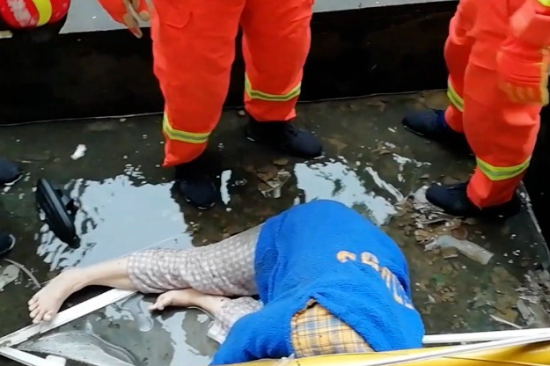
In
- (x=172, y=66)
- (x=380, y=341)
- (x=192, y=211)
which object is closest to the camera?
(x=380, y=341)

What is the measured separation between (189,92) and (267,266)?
0.64 metres

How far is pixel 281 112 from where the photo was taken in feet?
8.70

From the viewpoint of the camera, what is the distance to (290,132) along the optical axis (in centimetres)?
279

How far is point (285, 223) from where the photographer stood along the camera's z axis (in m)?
2.08

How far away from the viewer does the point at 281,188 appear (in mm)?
2730

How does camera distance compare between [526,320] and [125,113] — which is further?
[125,113]

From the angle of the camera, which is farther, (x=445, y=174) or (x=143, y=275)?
(x=445, y=174)

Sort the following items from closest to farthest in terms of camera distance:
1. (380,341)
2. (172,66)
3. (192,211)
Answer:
(380,341)
(172,66)
(192,211)

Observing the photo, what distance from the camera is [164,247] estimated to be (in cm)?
256

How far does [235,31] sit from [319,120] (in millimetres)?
883

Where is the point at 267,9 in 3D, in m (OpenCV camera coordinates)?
(-0.03, -0.57, 2.23)

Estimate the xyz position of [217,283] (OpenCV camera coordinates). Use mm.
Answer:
(-193, 340, 2279)

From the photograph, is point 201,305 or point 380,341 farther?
point 201,305

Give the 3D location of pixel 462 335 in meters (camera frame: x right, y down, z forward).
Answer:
(0.58, 0.48, 2.17)

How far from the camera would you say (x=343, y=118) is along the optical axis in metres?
2.98

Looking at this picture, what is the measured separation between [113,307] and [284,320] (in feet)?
3.21

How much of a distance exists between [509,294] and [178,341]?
1.19m

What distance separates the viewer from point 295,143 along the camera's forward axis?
9.12 ft

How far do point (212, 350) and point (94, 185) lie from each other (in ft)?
2.89

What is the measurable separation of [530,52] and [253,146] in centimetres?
125

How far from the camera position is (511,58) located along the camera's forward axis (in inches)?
75.6

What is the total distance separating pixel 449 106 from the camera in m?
2.87
